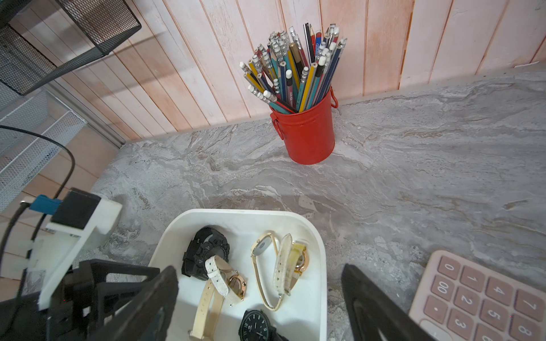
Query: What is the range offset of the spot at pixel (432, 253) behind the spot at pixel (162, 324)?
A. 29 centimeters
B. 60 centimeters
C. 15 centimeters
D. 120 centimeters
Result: C.
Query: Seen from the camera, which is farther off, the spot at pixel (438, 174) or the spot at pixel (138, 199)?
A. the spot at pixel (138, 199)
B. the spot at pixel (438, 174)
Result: A.
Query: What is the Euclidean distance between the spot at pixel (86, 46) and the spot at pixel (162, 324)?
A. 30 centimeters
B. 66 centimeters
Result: B.
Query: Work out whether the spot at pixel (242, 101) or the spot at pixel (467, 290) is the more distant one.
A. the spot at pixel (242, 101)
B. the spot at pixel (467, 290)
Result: A.
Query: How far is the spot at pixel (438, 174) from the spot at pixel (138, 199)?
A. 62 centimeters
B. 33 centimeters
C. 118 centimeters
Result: A.
